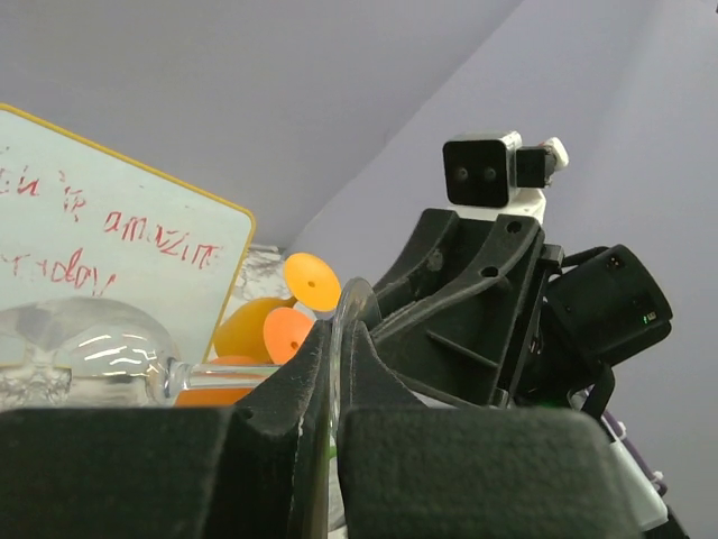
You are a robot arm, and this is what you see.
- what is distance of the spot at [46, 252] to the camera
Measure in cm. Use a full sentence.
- The camera sees the spot at [46, 252] at a depth of 51.9 cm.
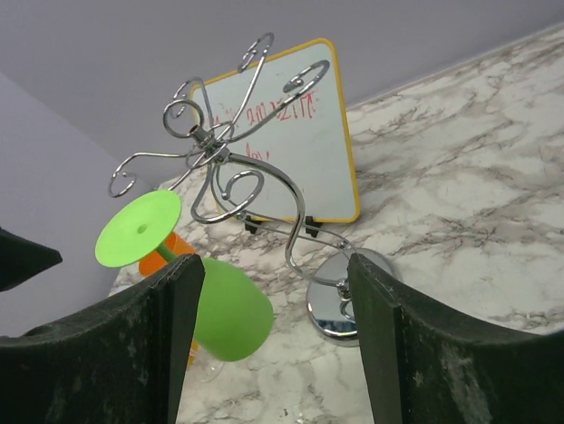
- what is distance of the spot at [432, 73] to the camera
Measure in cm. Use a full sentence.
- The camera sees the spot at [432, 73] at a depth of 71.9 cm.
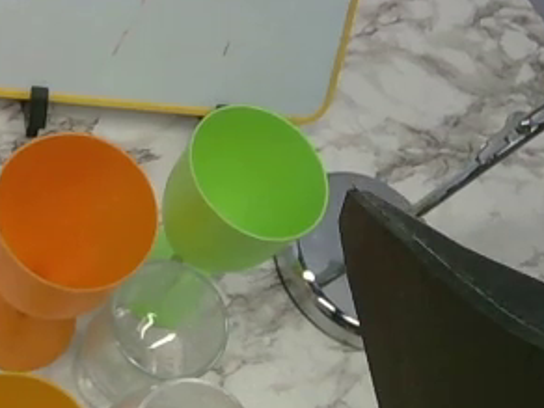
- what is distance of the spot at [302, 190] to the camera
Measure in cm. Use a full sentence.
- The camera sees the spot at [302, 190] at a depth of 43.1 cm.
